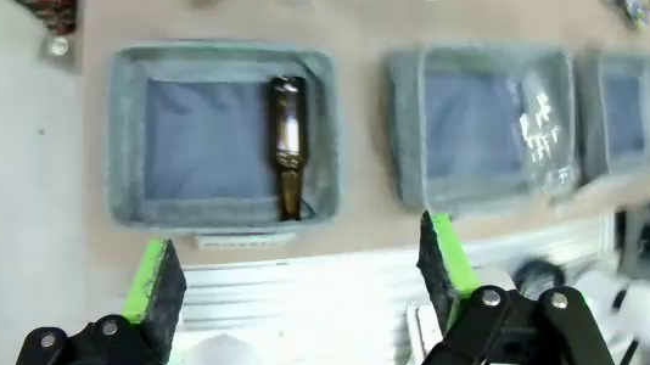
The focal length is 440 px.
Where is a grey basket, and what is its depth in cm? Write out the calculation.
Location: (188, 164)
Opposite edges: (107, 136), (338, 136)
Apparent span = 338 - 107 = 231 px
Physical span ≈ 28.3 cm
Distance = focal length · physical span / apparent span = 440 · 28.3 / 231 = 53.9 cm
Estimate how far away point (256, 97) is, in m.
0.596
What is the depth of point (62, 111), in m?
1.364
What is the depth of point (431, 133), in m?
0.630
